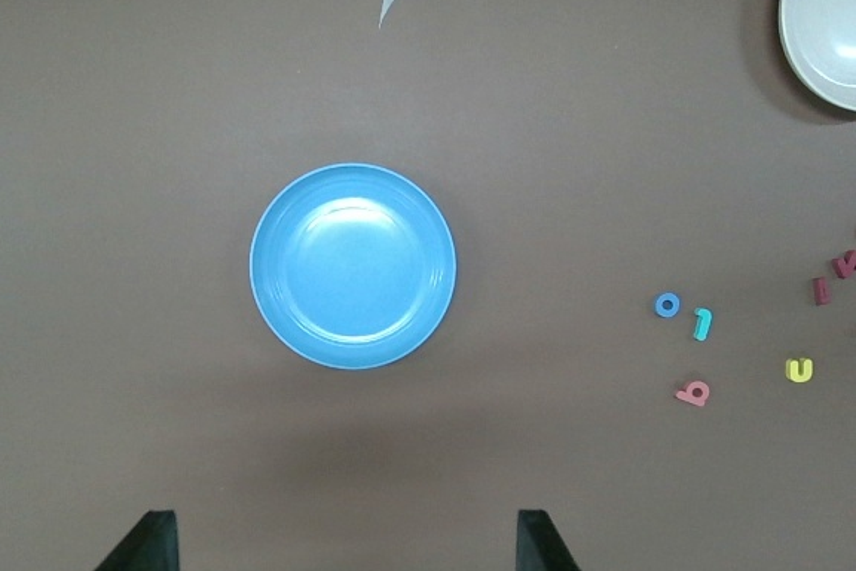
20 cm forward along the gripper axis — would that still leave it short of the blue plate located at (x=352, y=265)? (yes/no)
Yes
